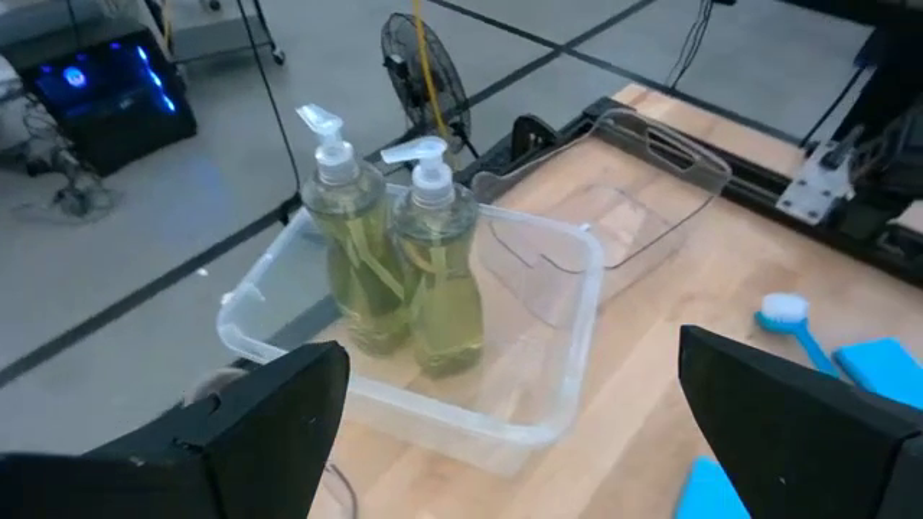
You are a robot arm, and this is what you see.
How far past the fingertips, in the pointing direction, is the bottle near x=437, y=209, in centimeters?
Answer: The approach-axis offset between the TCP and the bottle near x=437, y=209 is 20.9 cm.
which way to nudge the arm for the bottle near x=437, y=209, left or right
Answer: Horizontally, the bottle near x=437, y=209 is offset from the gripper to the left.
